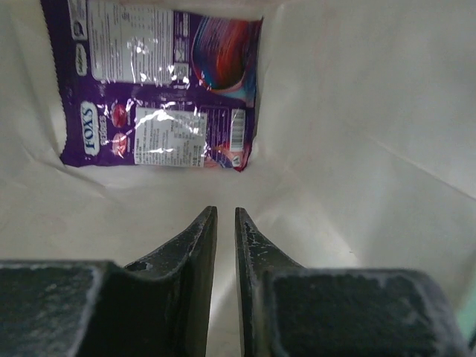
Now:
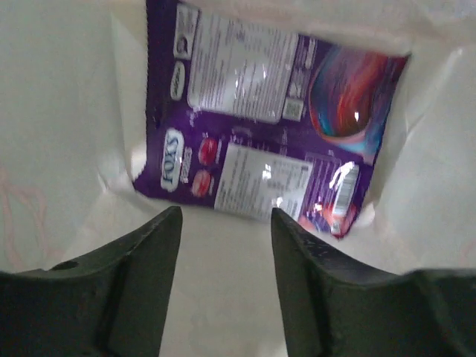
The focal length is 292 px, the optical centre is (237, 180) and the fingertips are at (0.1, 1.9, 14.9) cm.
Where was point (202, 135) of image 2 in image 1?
[112, 103]
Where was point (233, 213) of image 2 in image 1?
[152, 164]
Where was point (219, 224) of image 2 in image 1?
[143, 176]
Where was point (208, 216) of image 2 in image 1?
[131, 170]
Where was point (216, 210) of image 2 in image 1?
[136, 163]
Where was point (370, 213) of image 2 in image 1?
[255, 143]
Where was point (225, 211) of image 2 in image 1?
[144, 163]
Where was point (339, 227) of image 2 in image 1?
[239, 161]
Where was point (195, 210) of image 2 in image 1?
[119, 167]
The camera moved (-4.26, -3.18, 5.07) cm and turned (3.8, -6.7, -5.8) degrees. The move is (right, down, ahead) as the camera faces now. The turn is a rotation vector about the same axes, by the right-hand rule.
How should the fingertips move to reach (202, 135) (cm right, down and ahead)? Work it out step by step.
In image 1: (112, 103)
Lens distortion: small
Corrected for the turn = (112, 103) rotated by (-3.8, 6.7, 5.8) degrees = (159, 116)
Parallax in x = 159 - 202 = -43 px
Pixels from centre = 159 - 237 = -78 px
Depth = (focal length * move right - pixels from centre * move ahead) / parallax = (292 * (-4.26) - (-78) * 5.07) / (-43) = (-1243.92 - (-395.46)) / (-43) = -848.46 / (-43) = 19.7 cm
Right of the camera = (x - centre x) * depth / focal length = (202 - 237) * 19.7 / 292 = -2.4 cm
Down from the camera = (y - centre y) * depth / focal length = (135 - 180) * 19.7 / 292 = -3.0 cm
Offset = (right, down, depth) - fingertips = (-2.4, -3.0, 19.7) - (0.1, 1.9, 14.9) = (-2.5, -4.9, 4.8) cm
If I closed now, would that point be between the fingertips? no
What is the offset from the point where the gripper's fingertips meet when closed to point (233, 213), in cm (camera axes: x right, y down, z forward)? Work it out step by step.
In image 1: (152, 164)
Lens distortion: small
Corrected for the turn = (152, 164) rotated by (-3.8, 6.7, 5.8) degrees = (189, 177)
Parallax in x = 189 - 233 = -44 px
Pixels from centre = 189 - 237 = -48 px
Depth = (focal length * move right - pixels from centre * move ahead) / parallax = (292 * (-4.26) - (-48) * 5.07) / (-44) = (-1243.92 - (-243.36)) / (-44) = -1000.56 / (-44) = 22.7 cm
Right of the camera = (x - centre x) * depth / focal length = (233 - 237) * 22.7 / 292 = -0.3 cm
Down from the camera = (y - centre y) * depth / focal length = (213 - 180) * 22.7 / 292 = 2.6 cm
Offset = (right, down, depth) - fingertips = (-0.3, 2.6, 22.7) - (0.1, 1.9, 14.9) = (-0.4, 0.7, 7.8) cm
If I closed now, would that point be between the fingertips? no
